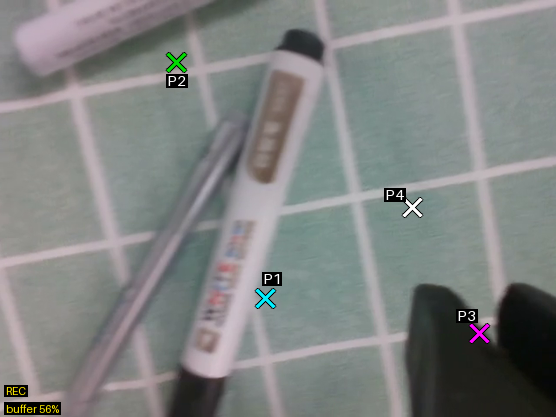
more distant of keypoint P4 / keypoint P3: Keypoint P4.
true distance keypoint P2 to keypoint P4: 7.9 cm.
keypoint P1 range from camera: 15.7 cm.
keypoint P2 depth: 15.1 cm.
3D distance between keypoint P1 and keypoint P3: 7.7 cm.
